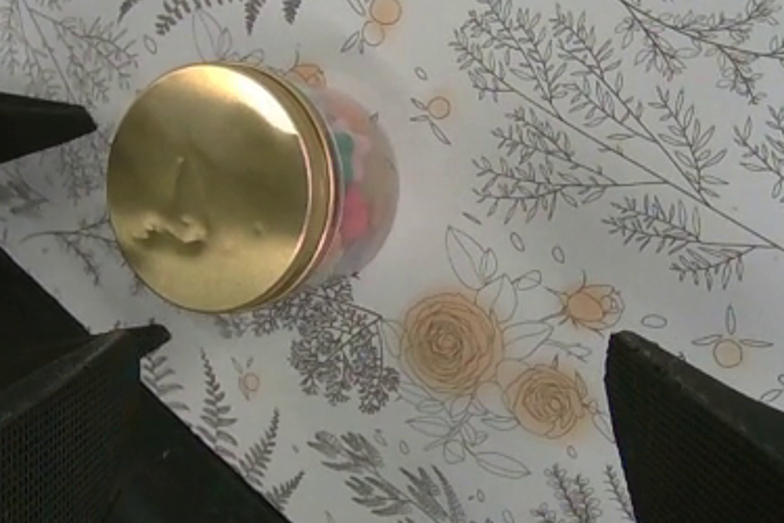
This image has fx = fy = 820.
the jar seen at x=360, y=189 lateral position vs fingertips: Left: 0.5 centimeters
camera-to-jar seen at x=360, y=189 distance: 28.0 centimeters
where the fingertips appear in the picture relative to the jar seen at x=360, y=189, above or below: Below
